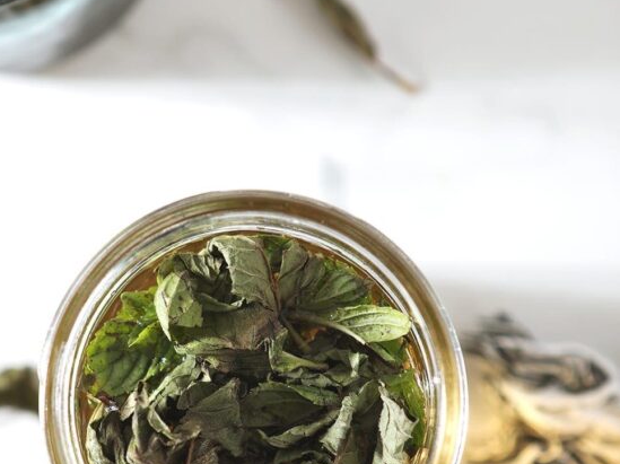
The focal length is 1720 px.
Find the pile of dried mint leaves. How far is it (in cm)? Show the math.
Location: (252, 406)
Edges: (88, 457), (408, 355)
Apparent span = √((408 - 88)² + (457 - 355)²) = 336 px
Actual span ≈ 6.3 cm
Distance from the camera = focal length × actual span / apparent span = 1720 × 6.3 / 336 = 32.2 cm
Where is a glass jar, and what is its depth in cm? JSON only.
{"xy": [329, 241], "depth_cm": 34.7}
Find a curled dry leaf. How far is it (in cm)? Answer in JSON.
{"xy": [339, 14], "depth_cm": 40.2}
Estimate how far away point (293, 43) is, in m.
0.406
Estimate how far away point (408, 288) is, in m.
0.345
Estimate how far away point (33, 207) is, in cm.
40.2
